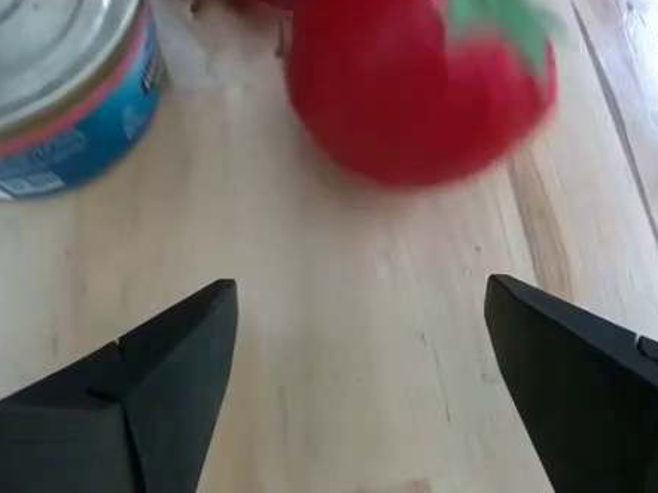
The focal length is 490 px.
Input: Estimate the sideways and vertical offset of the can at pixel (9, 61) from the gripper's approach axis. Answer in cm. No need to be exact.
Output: left: 8 centimeters, then up: 5 centimeters
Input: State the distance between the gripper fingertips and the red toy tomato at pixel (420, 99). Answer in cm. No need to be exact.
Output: 5 centimeters
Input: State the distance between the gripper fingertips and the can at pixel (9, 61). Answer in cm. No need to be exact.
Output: 10 centimeters
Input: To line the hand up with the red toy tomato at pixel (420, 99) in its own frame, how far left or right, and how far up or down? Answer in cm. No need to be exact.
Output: right: 1 centimeter / up: 4 centimeters
